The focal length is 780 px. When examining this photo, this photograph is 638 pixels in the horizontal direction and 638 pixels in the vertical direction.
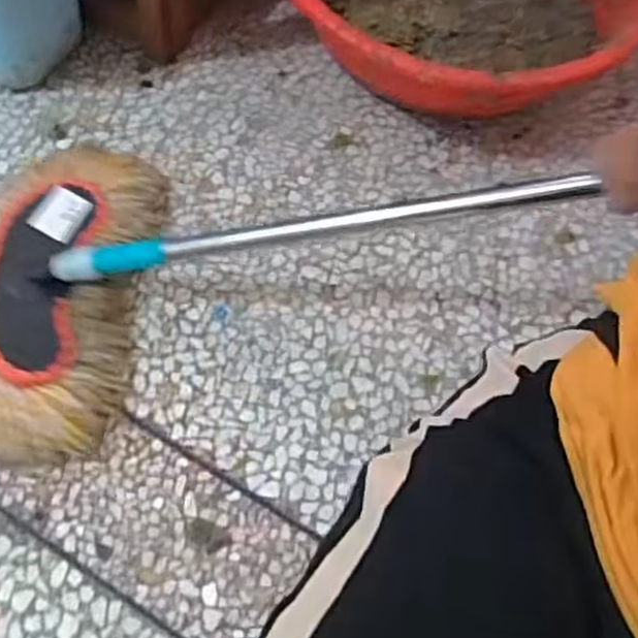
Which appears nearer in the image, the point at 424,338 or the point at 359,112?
the point at 424,338

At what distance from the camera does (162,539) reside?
775 millimetres

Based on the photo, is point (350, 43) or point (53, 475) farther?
point (350, 43)

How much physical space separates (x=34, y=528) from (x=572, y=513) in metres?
0.527

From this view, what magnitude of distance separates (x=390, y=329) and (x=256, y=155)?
290 millimetres

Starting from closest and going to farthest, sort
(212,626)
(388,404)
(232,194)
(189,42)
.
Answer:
(212,626) → (388,404) → (232,194) → (189,42)

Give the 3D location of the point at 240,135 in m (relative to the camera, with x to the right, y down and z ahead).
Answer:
(-0.104, -0.244, 0.997)

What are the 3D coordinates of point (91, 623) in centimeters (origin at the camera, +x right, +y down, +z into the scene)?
(-20.1, 26.2, 74.0)

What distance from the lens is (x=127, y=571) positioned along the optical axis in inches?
29.94

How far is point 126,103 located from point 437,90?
413 millimetres

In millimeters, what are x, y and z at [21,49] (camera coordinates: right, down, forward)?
(-391, -356, 974)

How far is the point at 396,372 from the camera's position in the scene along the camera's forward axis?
874mm

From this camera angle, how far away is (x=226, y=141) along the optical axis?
3.260 feet

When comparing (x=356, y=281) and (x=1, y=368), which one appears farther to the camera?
(x=356, y=281)

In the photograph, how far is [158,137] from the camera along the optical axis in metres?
0.988

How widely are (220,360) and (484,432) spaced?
455mm

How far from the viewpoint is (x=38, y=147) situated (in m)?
0.966

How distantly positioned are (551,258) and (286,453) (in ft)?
1.339

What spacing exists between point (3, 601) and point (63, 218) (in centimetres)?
39.1

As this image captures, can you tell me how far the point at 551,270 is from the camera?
955 millimetres

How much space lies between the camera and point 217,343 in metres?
0.870

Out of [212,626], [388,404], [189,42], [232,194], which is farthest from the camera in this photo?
[189,42]

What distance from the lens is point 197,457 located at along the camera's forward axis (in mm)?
812
